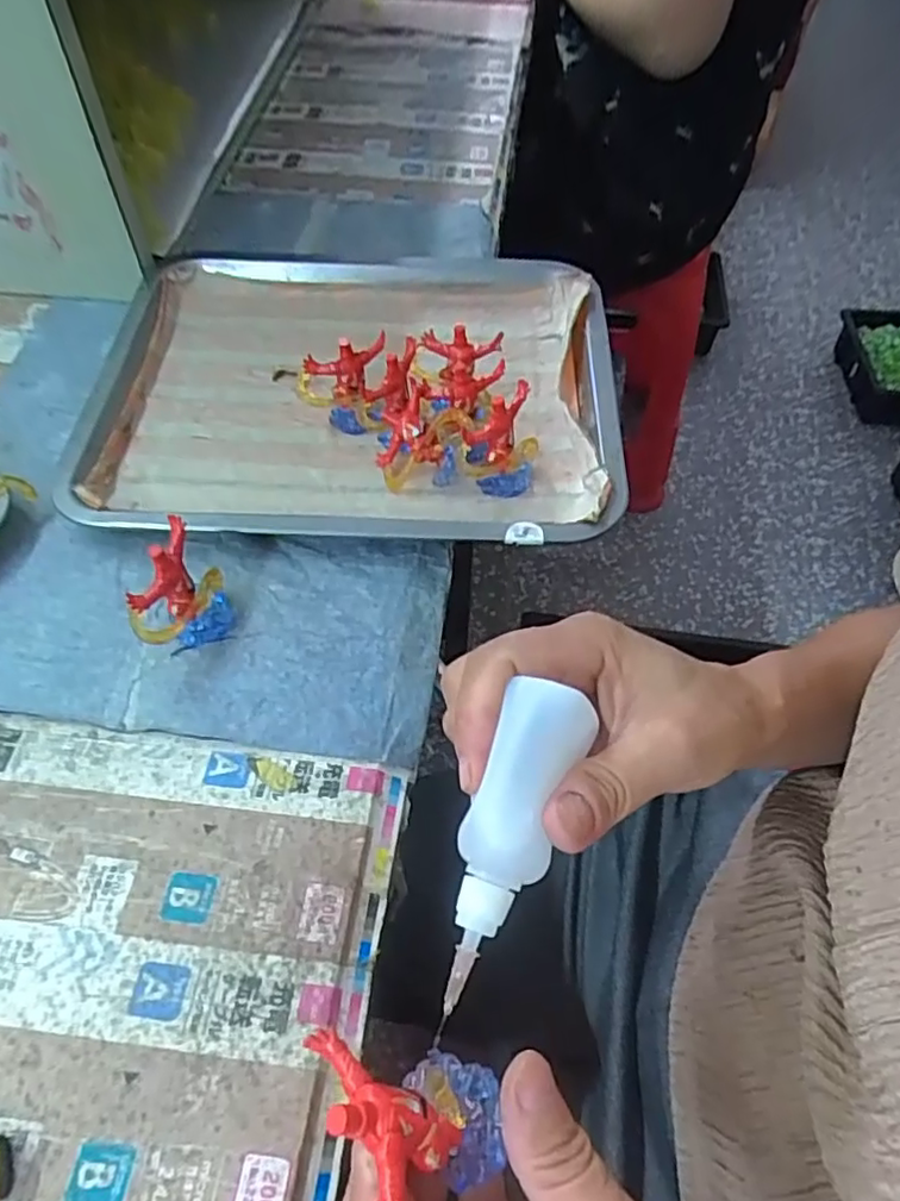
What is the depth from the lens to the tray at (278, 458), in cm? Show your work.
Opposite edges: (66, 454), (627, 476)
Real size parallel to the image plane ~ 34.8 cm
Size in pixels = sqrt((627 - 66)**2 + (476 - 454)**2) = 561 px
Focal length ~ 700 px
Distance = focal length * real size / size in pixels = 700 * 34.8 / 561 = 43.4 cm
